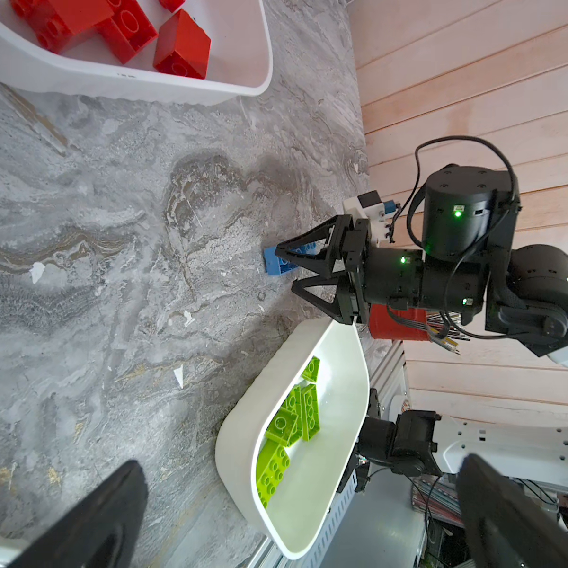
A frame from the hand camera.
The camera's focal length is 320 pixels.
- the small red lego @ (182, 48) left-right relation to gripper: Left
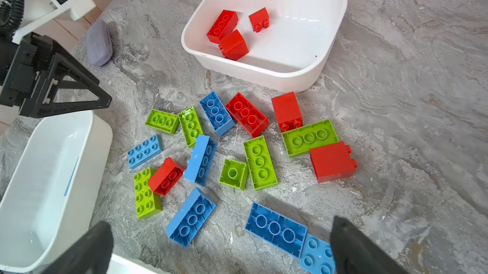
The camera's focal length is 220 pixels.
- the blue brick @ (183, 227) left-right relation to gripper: Left
